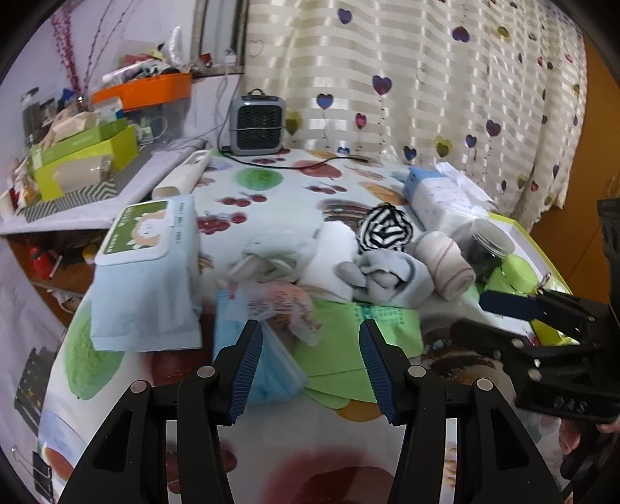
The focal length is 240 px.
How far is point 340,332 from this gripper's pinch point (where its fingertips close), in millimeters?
59

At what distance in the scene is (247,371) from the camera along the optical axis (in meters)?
0.09

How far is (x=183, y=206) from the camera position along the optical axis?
7.76 inches

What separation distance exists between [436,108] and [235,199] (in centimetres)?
66.8

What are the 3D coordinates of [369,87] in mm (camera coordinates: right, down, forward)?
(173, -503, 534)

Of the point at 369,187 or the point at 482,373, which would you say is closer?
the point at 482,373

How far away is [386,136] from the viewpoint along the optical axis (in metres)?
0.64

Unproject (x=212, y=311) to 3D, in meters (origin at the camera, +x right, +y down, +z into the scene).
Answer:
(-0.081, 0.040, 0.186)

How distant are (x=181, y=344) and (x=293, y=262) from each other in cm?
10.2

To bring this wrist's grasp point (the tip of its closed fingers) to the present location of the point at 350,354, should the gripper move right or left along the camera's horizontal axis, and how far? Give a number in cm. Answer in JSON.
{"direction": "right", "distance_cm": 3.1}

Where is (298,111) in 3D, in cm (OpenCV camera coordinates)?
(-3.0, -40.7, 54.8)

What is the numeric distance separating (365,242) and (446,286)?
0.320ft

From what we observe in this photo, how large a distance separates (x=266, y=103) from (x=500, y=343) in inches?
20.03

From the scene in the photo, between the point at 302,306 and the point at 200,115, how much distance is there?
73.1cm

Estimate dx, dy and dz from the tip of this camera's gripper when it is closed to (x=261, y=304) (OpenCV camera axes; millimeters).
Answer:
(-31, -8, 21)

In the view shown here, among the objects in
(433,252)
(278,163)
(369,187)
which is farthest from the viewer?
(278,163)

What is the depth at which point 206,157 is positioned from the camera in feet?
1.29

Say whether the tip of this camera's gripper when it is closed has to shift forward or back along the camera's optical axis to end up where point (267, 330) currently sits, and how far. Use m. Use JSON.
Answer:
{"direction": "forward", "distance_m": 0.022}

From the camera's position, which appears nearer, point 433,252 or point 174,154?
point 433,252

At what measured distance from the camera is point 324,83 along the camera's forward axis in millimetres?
495

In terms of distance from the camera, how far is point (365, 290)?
190 mm

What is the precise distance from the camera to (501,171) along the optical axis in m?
0.66

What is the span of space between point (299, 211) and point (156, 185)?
0.30m

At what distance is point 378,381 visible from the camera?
0.08 m

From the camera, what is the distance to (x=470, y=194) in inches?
10.62

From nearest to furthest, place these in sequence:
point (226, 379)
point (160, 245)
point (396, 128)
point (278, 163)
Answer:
1. point (226, 379)
2. point (160, 245)
3. point (278, 163)
4. point (396, 128)

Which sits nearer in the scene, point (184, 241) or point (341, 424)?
point (341, 424)
